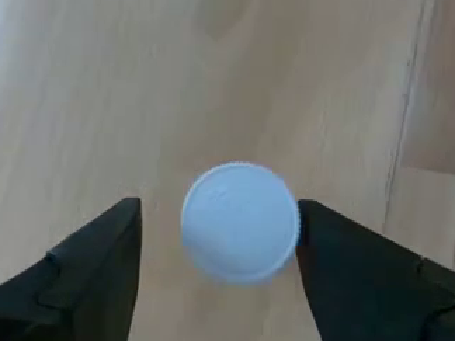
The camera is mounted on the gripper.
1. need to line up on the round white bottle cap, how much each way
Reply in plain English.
Relative to where the gripper currently aims, the round white bottle cap lies 0.1 inches right and 0.2 inches up.
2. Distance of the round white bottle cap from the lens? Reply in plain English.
Relative to the camera, the round white bottle cap sits at a depth of 3.9 inches.
